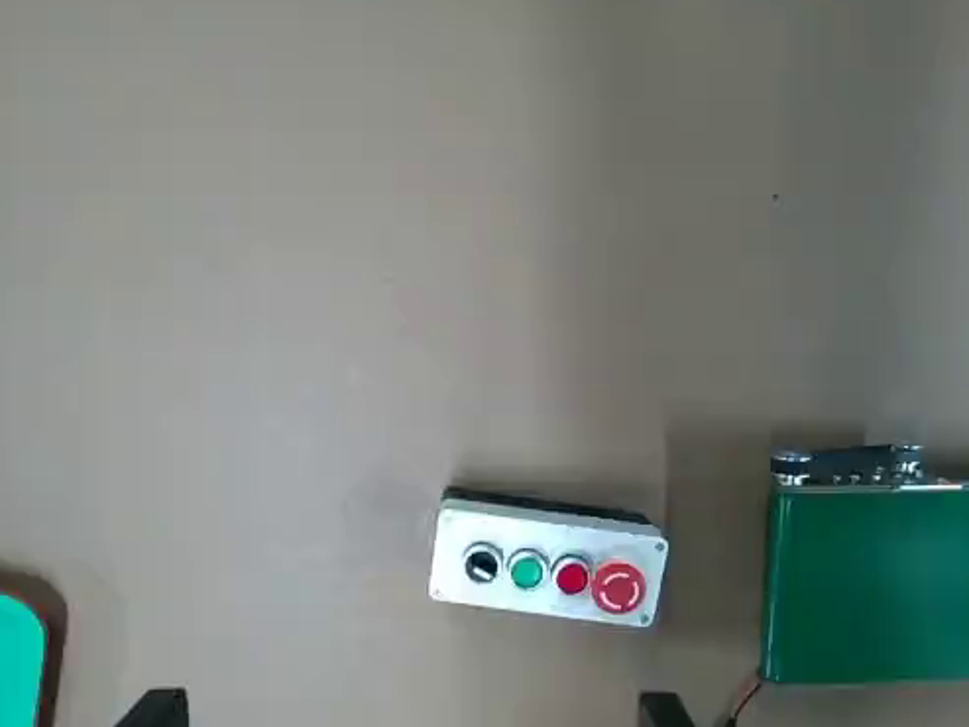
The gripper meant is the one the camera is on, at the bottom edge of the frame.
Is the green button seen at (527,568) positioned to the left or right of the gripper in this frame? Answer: right
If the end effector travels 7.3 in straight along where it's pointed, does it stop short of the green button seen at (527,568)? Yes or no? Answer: yes
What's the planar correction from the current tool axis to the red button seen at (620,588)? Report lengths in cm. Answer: right by 11.6 / down by 9.2
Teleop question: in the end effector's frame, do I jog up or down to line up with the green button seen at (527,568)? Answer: down
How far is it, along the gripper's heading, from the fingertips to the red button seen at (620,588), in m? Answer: 0.381
